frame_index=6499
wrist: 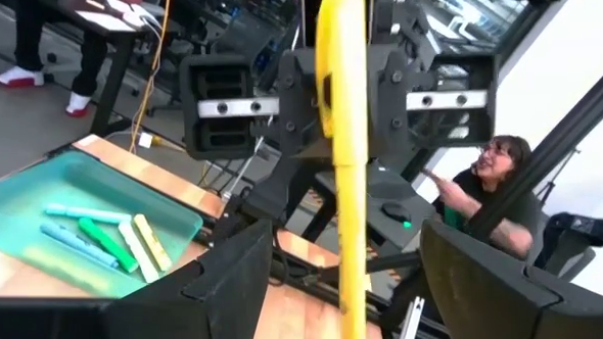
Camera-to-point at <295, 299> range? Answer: 64.7 cm
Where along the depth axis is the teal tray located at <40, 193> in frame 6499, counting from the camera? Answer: 53.8 cm
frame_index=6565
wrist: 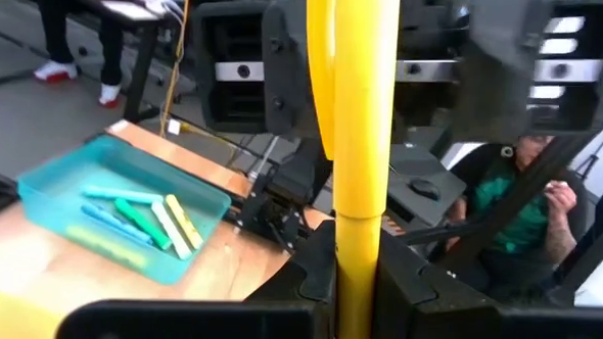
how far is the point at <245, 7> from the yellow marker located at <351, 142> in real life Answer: 13.1 cm
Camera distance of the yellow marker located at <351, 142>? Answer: 6.4 cm
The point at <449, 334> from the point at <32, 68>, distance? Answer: 284.0 cm
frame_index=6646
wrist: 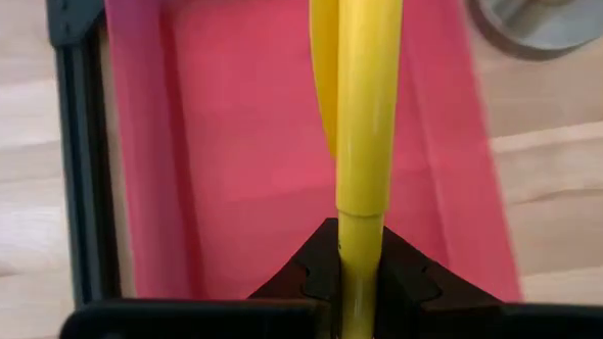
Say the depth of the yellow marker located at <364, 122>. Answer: 6.2 cm
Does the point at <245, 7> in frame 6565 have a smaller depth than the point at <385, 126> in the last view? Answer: No
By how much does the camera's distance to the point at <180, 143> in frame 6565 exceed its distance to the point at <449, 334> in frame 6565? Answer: 218.2 cm
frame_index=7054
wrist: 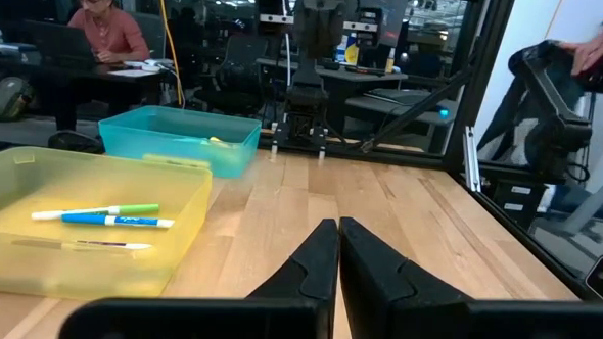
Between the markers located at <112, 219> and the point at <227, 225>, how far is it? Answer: 13.7 cm
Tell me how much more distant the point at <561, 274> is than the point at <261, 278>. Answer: 7.1 cm
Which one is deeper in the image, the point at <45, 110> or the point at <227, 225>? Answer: The point at <45, 110>
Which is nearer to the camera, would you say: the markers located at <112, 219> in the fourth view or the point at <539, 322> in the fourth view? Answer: The point at <539, 322> in the fourth view
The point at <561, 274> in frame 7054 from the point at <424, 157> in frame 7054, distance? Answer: 41.2 cm
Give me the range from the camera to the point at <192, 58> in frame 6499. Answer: 20.1 cm
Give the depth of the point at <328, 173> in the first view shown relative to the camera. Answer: 111.0 cm
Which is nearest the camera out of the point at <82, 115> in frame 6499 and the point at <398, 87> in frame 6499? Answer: The point at <398, 87> in frame 6499
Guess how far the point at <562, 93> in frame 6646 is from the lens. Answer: 23.0 cm
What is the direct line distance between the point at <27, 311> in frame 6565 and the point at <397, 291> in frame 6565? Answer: 42.8 cm
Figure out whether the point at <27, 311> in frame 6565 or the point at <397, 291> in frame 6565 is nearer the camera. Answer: The point at <397, 291> in frame 6565
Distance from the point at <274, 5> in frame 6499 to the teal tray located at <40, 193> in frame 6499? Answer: 287.1 cm
